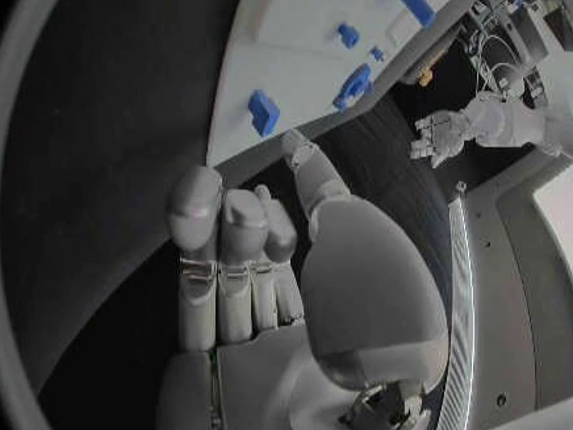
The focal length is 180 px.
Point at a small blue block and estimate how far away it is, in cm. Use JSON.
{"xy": [264, 112], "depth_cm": 11.9}
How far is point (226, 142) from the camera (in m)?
0.147
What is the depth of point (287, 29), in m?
0.076
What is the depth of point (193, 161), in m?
0.135
